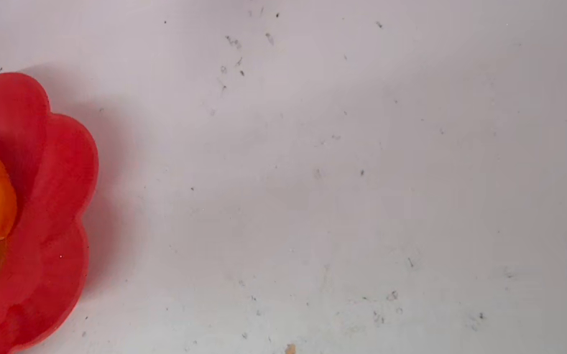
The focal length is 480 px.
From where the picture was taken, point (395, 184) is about 347 millimeters away.
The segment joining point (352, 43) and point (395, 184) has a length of 110 millimeters.
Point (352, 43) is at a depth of 398 millimeters.
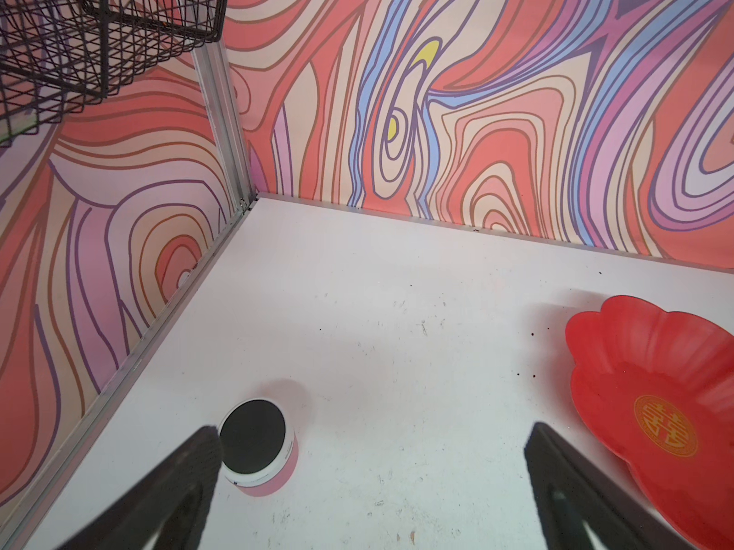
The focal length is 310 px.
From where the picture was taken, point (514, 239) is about 532 millimeters away.
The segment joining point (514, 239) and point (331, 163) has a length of 342 millimeters.
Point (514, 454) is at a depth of 309 millimeters.
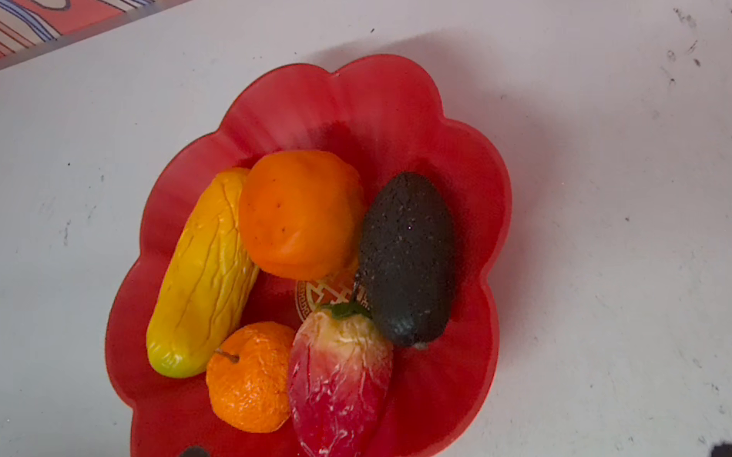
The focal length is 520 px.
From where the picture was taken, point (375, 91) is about 323 millimeters away.
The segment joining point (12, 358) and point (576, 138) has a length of 463 millimeters.
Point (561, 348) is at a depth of 263 millimeters.
